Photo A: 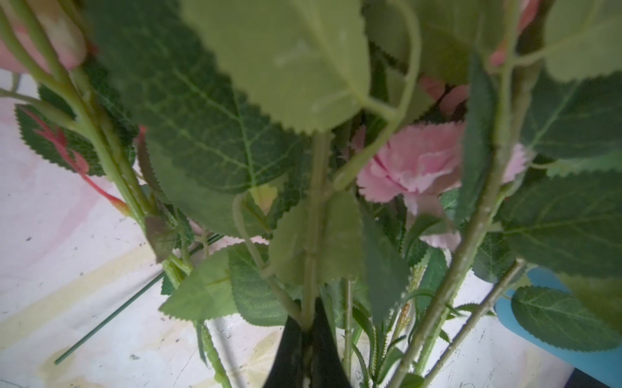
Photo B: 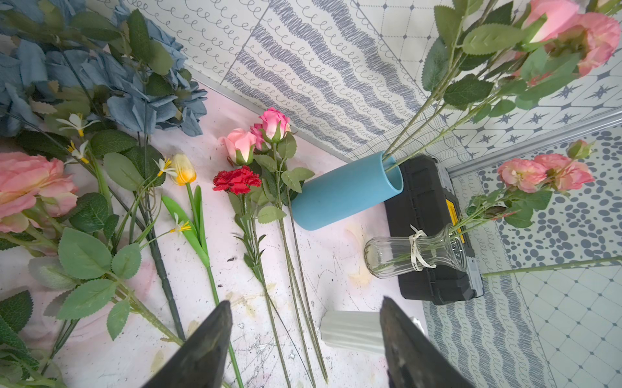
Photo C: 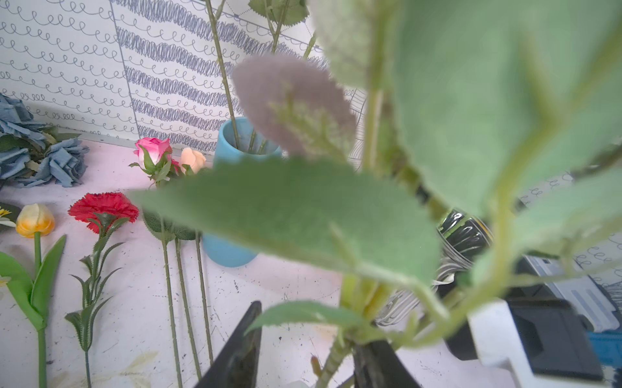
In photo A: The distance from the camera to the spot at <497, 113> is 0.06 m.
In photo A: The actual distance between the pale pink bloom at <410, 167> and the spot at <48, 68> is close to 0.12 m.
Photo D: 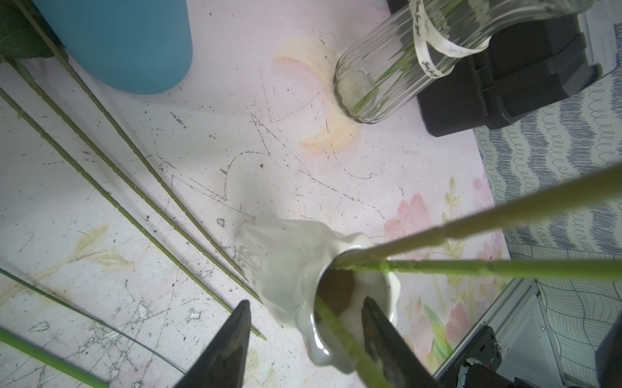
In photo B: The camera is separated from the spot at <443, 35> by 0.25 m.
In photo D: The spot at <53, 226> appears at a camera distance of 0.18 m.
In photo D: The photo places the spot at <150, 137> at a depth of 0.22 m.
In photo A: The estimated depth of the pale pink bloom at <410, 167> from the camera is 0.07 m.
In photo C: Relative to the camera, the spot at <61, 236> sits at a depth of 0.30 m.
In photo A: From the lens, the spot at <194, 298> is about 0.09 m away.
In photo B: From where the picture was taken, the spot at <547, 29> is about 0.26 m away.
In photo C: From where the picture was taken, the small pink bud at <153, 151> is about 0.35 m away.
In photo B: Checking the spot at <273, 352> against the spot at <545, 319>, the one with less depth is the spot at <273, 352>.
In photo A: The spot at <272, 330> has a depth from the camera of 0.16 m.
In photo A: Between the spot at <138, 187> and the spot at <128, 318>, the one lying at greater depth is the spot at <128, 318>.
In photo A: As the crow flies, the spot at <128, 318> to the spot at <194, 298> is 0.07 m.
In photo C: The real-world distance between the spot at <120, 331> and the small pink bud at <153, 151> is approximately 0.24 m.
